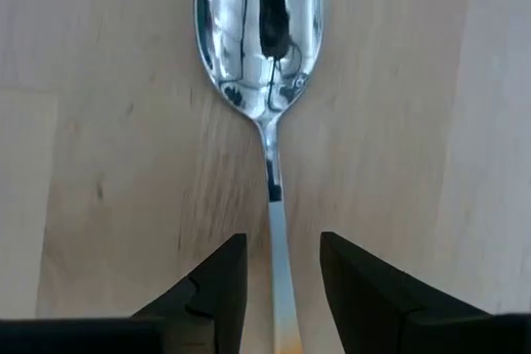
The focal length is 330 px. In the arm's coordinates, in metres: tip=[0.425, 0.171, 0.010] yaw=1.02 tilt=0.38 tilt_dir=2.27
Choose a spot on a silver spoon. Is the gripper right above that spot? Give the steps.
Silver spoon: at (260, 33)
Where the gripper would land: (275, 238)
Error right in the picture ≈ -0.007 m
Error up in the picture ≈ 0.070 m
Picture right, in the arm's axes = (cos(yaw), sin(yaw)) = (cos(1.02), sin(1.02)) = (0.523, 0.852)
Picture up, in the arm's axes = (-sin(yaw), cos(yaw)) = (-0.852, 0.523)
Move = error right · picture right + error up · picture up = -0.007 · (0.523, 0.852) + 0.070 · (-0.852, 0.523) = (-0.063, 0.031) m
Goal = tip + move = (0.425, 0.171) + (-0.063, 0.031) = (0.362, 0.202) m
Length of the move = √((-0.063)² + 0.031²) = 0.070 m
Lined up (within 0.02 m)? 0.070 ≥ 0.02, so no
